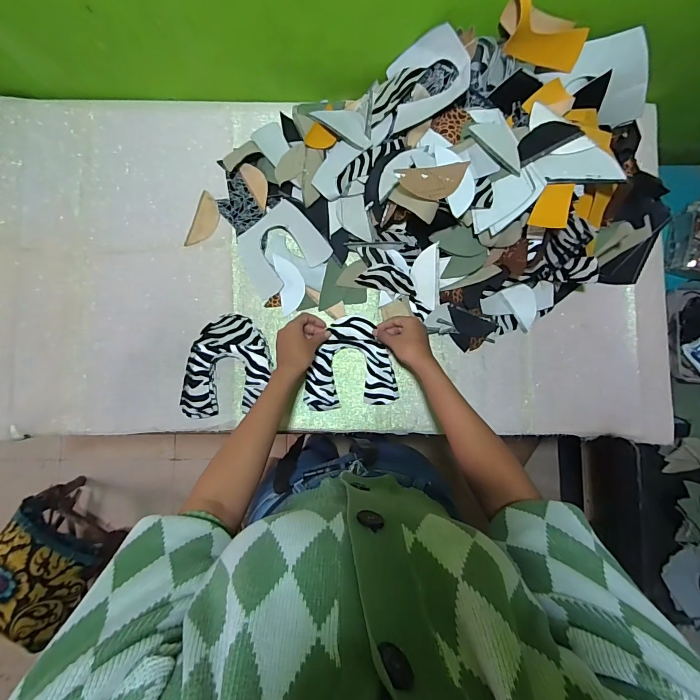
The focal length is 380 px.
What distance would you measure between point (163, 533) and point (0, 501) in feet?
4.729

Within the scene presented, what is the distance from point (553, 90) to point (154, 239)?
697 mm

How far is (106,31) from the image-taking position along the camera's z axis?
56.6 centimetres

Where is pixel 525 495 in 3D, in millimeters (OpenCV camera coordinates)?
(187, 154, 405)

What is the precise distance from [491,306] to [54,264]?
78.0 centimetres

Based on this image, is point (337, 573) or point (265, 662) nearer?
point (265, 662)

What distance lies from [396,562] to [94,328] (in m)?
0.653

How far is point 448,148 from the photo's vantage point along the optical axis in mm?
561

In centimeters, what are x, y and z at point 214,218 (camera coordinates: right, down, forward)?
(-24.4, -23.7, 68.5)

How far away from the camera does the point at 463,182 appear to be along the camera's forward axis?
56.5cm

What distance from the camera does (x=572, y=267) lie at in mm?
609

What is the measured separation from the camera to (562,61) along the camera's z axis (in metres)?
0.563

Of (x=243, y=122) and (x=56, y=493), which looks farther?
(x=56, y=493)

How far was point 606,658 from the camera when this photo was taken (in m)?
0.208

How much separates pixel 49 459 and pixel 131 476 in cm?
25.8

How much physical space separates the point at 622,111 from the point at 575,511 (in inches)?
24.95

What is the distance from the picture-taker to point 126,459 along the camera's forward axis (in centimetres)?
136.4

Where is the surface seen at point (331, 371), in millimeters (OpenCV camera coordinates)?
(-32, 37, 666)

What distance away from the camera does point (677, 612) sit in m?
0.728

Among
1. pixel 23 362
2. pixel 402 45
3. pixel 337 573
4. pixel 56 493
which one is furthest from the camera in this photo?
pixel 56 493

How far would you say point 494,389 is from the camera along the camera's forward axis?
0.676 meters

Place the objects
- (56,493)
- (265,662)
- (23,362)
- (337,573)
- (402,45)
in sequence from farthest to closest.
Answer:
(56,493)
(23,362)
(402,45)
(337,573)
(265,662)
